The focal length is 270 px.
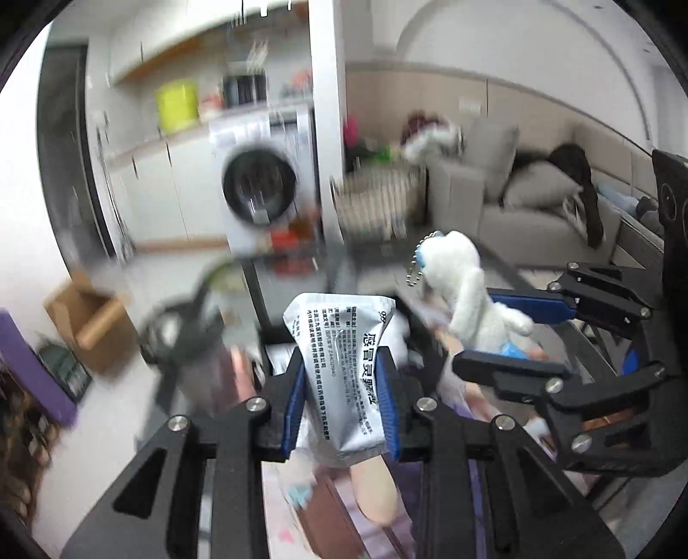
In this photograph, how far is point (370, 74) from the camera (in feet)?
4.472

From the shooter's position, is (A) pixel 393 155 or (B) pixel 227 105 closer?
(B) pixel 227 105

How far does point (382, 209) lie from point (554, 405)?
3.743 ft

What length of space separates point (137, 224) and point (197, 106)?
1.028m

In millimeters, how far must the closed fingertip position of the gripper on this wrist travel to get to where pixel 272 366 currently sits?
151

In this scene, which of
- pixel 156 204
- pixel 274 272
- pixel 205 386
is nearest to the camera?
pixel 205 386

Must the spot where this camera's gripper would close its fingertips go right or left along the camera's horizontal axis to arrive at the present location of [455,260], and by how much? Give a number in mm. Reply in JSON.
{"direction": "right", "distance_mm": 55}

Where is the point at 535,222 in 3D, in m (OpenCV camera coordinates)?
(0.995, -0.328, 1.069)

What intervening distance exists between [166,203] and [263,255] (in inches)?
57.75

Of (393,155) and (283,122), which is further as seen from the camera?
(393,155)

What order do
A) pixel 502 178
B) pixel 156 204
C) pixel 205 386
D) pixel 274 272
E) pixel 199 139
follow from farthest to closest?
pixel 156 204 > pixel 199 139 > pixel 502 178 > pixel 274 272 > pixel 205 386

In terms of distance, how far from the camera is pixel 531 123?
133.8 centimetres

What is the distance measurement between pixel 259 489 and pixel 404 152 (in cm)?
169.6

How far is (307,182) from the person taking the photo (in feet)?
4.330

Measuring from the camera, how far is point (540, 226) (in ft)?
3.497

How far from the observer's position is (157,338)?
53.3 centimetres

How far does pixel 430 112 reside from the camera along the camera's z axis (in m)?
1.463

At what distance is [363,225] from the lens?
117.7 centimetres

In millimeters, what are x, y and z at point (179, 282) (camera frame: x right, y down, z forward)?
(-966, -25, 1356)

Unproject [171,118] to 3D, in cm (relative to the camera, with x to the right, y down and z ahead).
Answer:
(-107.4, -105.3, 115.0)

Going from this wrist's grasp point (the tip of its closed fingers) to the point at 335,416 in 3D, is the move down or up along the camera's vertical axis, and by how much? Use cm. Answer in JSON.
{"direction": "down", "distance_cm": 2.2}

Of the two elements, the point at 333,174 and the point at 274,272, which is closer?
the point at 274,272

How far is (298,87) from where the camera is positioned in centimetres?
133.8

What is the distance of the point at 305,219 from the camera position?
4.397 ft

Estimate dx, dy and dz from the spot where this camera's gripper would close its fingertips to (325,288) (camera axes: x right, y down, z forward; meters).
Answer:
(-0.033, -0.031, 0.390)

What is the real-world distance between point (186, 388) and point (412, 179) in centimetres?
138.1

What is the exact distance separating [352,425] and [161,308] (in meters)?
0.792
